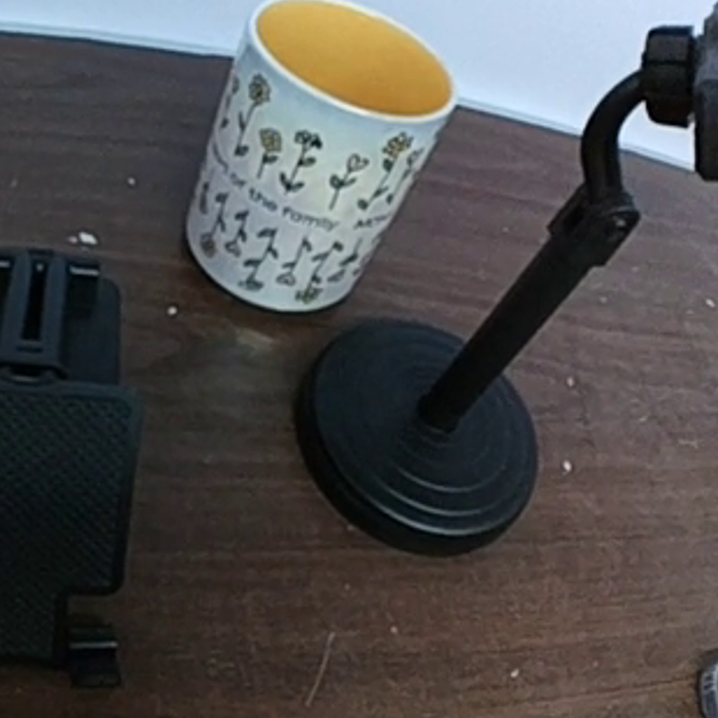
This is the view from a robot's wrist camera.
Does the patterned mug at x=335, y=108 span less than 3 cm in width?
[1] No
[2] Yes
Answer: 1
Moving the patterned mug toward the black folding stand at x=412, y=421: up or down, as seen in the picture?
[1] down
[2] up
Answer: 1
